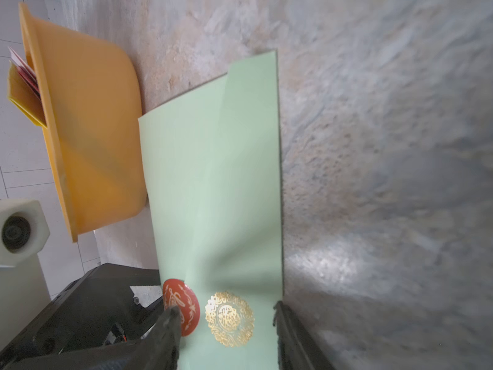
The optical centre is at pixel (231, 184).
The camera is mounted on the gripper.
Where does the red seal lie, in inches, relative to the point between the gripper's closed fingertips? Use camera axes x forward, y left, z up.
(1.9, 1.3, -0.5)

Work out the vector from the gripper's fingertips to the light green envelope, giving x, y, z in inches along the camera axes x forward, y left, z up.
(0.5, 0.4, 3.1)

